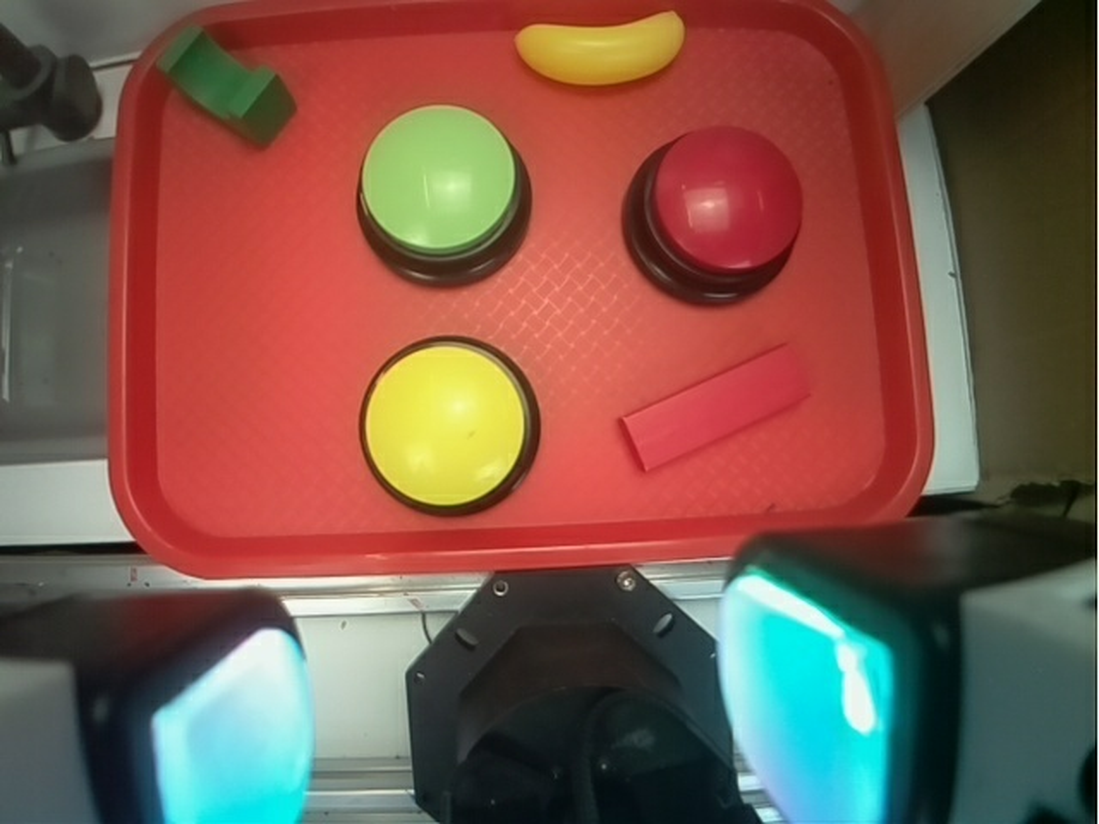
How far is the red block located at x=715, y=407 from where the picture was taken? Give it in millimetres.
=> 275 millimetres.
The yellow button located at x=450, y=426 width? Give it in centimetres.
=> 7.1 centimetres.
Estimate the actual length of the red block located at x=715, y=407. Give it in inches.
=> 3.8 inches.
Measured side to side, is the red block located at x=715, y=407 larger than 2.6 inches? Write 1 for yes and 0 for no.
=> 0
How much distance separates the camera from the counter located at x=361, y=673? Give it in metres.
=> 0.276 metres.
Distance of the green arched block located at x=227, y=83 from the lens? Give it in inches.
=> 10.5 inches.
